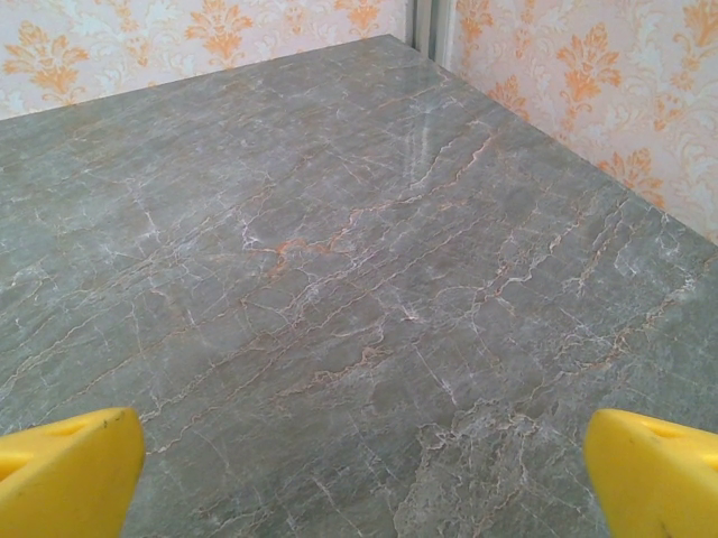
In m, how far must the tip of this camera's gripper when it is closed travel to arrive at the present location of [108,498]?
0.051

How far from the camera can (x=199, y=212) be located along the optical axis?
0.268 m

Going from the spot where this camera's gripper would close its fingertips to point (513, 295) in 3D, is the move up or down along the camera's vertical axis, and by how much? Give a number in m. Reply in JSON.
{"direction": "up", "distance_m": 0.021}

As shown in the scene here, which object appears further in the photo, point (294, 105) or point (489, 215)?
point (294, 105)

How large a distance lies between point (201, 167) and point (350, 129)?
11.1cm

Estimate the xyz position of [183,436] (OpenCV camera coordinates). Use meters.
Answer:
(-0.071, 0.067, 0.172)

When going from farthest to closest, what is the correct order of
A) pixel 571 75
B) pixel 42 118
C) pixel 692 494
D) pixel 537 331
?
pixel 42 118 > pixel 571 75 > pixel 537 331 > pixel 692 494

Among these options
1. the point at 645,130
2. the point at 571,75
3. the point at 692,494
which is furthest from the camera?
the point at 571,75

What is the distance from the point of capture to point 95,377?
0.191 meters

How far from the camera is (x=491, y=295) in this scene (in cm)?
21.5

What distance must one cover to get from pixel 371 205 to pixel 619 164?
194 millimetres

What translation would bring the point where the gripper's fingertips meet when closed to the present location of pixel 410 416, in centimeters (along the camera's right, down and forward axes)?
(1.8, 2.5, 8.1)

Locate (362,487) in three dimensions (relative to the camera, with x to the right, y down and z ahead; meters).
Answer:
(0.000, 0.079, 0.156)

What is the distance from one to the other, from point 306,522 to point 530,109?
0.365m

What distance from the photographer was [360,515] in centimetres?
15.0

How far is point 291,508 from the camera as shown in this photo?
6.00 inches

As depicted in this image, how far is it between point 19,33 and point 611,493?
1.512 ft

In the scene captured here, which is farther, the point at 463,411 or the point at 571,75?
the point at 571,75

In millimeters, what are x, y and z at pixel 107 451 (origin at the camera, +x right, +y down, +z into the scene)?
(-48, 35, 82)

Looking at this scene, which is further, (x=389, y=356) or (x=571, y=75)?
(x=571, y=75)

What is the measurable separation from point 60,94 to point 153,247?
0.756 ft

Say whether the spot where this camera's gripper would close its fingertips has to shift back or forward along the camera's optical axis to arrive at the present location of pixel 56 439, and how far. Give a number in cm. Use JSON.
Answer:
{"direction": "back", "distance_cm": 1.7}

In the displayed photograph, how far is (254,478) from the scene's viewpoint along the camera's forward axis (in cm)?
16.0

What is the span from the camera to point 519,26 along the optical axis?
0.366 metres

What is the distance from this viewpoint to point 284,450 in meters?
0.167

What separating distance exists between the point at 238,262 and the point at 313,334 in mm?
65

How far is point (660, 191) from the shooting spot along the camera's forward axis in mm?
297
